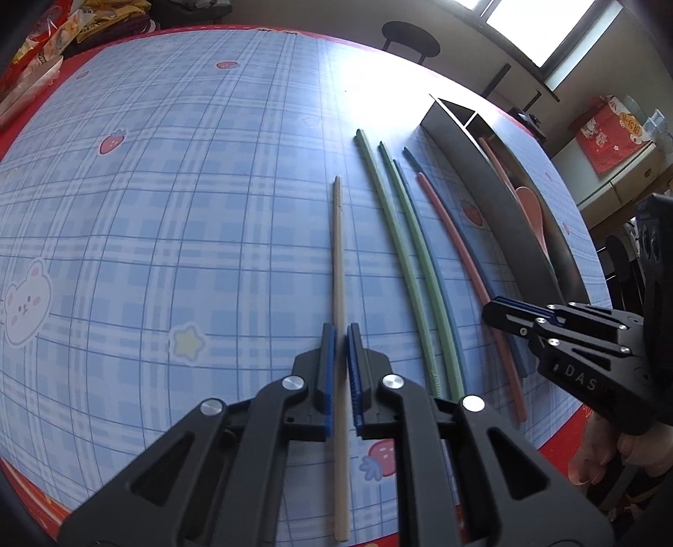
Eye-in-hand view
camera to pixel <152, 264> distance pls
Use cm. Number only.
11.3
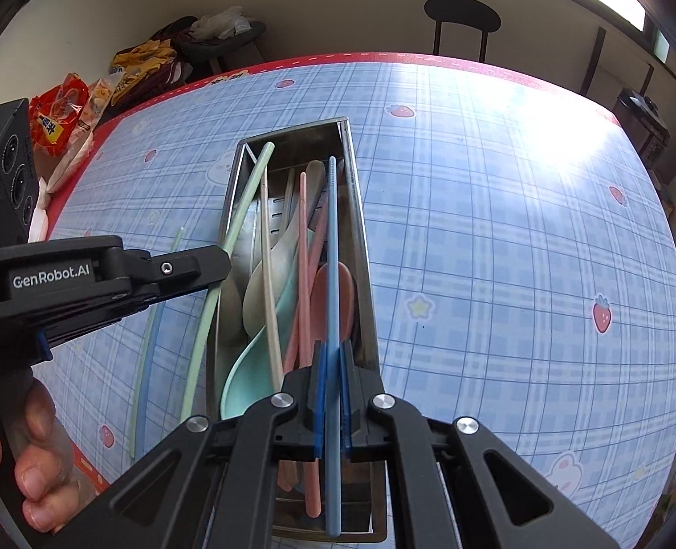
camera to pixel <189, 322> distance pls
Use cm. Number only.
19.6
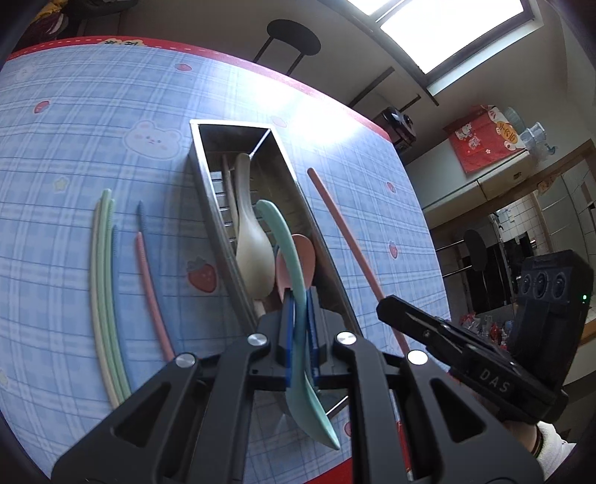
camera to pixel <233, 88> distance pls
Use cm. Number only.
28.6
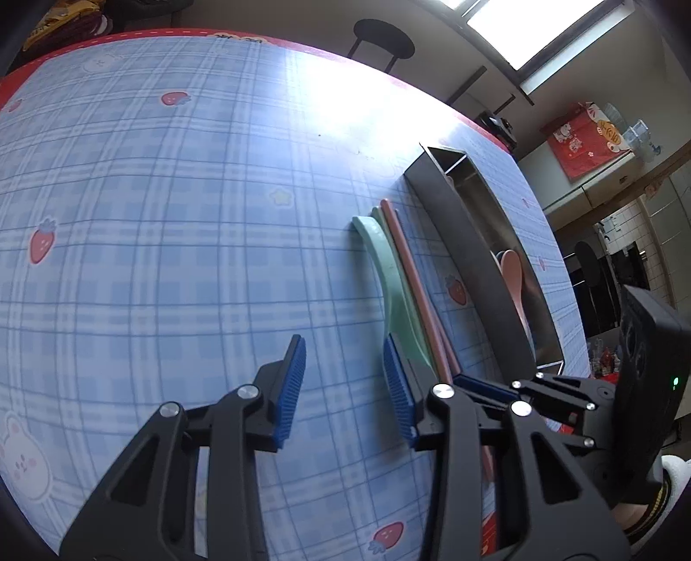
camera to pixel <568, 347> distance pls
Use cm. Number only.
34.3
